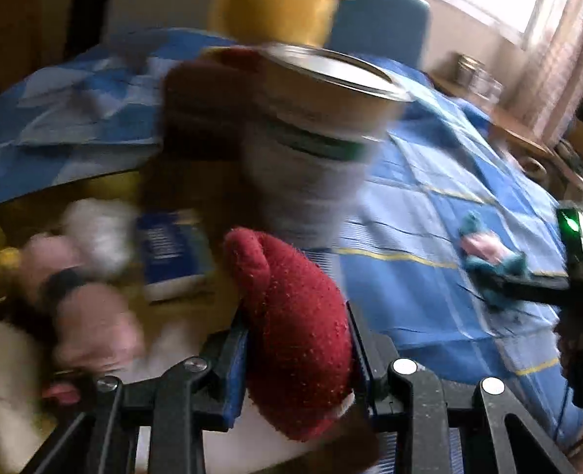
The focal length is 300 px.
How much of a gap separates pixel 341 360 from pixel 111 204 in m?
0.237

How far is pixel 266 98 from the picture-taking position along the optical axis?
0.210 m

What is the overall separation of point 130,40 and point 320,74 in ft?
2.279

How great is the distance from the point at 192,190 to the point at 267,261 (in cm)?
19.9

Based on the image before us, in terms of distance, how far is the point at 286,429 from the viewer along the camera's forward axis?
0.299 feet

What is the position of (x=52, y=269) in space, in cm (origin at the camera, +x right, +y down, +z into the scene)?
(-17.0, 2.5, 16.4)

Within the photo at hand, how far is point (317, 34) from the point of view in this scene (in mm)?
248

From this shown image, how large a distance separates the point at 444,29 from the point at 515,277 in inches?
54.51

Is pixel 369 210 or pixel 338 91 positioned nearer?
pixel 338 91

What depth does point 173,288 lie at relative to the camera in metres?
0.208

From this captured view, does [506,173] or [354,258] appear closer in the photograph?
[354,258]

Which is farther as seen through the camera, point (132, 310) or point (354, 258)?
point (354, 258)

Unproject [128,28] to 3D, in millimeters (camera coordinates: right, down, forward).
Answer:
(-531, -665, 688)

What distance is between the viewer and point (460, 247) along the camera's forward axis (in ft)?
1.176

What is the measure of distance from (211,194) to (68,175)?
0.668ft

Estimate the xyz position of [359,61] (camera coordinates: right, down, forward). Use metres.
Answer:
(0.066, -0.170, 0.251)

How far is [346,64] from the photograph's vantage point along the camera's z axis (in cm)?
24.0

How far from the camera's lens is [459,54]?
3.691 feet

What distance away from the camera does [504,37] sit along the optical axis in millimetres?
1045

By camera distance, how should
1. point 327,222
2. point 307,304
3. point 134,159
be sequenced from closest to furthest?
point 307,304
point 327,222
point 134,159

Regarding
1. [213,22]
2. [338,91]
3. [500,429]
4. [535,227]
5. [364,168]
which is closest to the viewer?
[500,429]

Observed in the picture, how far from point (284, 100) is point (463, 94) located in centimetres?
126.4

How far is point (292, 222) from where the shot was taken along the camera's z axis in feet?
0.878
